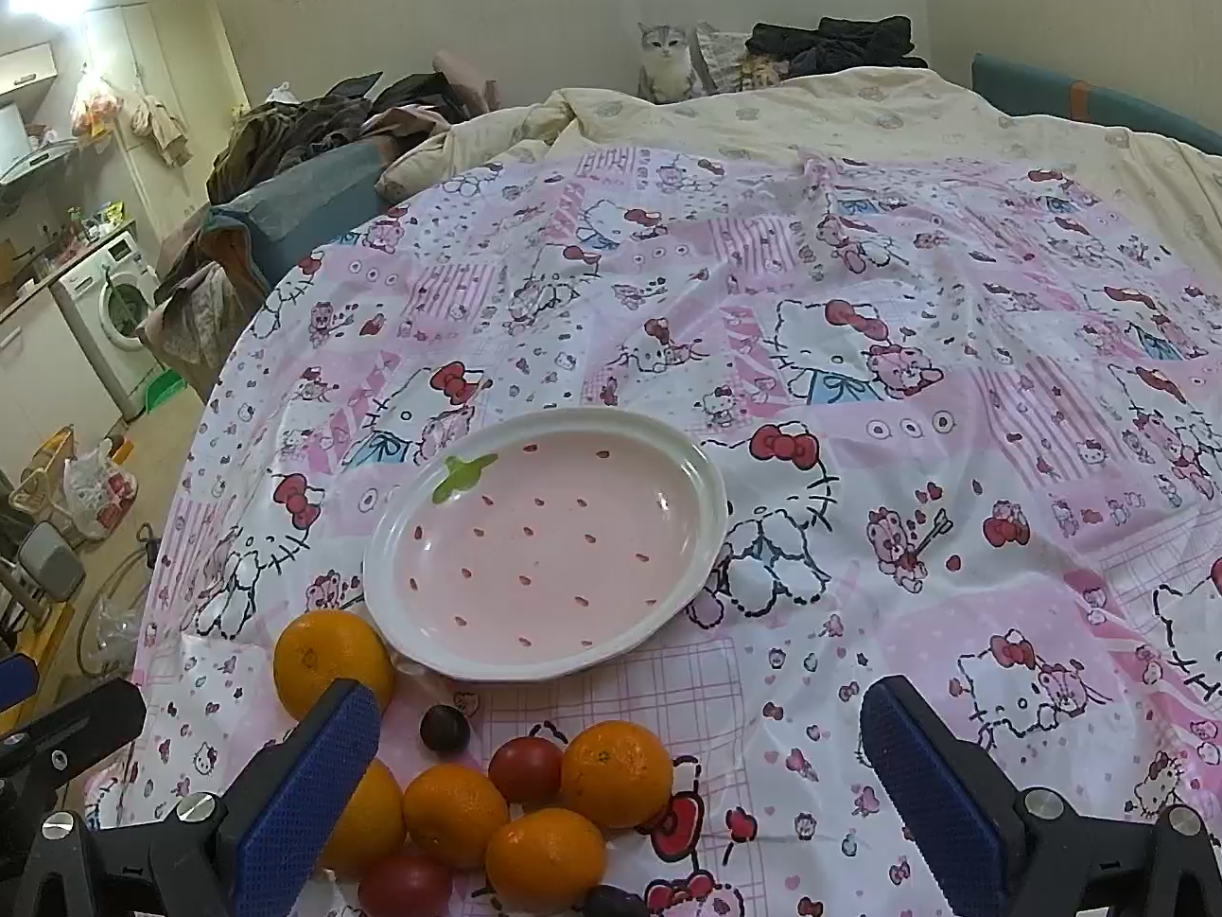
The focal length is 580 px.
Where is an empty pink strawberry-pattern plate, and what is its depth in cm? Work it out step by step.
Location: (547, 551)
Edges: (369, 609), (722, 481)
Apparent size = sqrt((722 - 369)^2 + (609 - 481)^2) = 375 px
Actual size: about 19.6 cm
Distance from the camera = focal length * actual size / apparent size = 580 * 19.6 / 375 = 30.3 cm
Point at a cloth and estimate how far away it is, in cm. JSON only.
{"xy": [977, 475], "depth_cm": 28.7}
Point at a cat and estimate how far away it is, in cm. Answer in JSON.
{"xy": [667, 63], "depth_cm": 107.5}
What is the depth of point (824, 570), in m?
0.277
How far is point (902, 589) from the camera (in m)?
0.266
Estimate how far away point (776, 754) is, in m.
0.206
